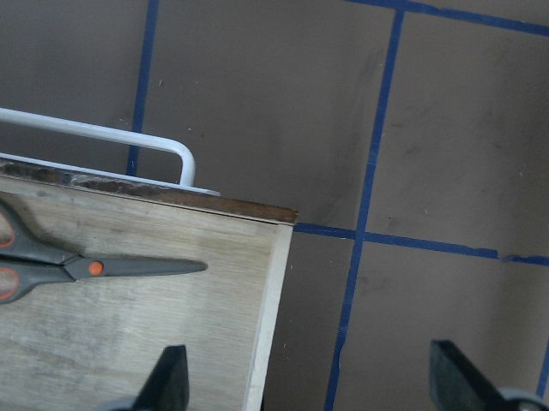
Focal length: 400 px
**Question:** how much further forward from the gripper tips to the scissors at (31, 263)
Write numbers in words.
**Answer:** Thirteen centimetres.

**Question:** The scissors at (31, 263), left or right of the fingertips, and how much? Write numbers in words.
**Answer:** Left by nineteen centimetres.

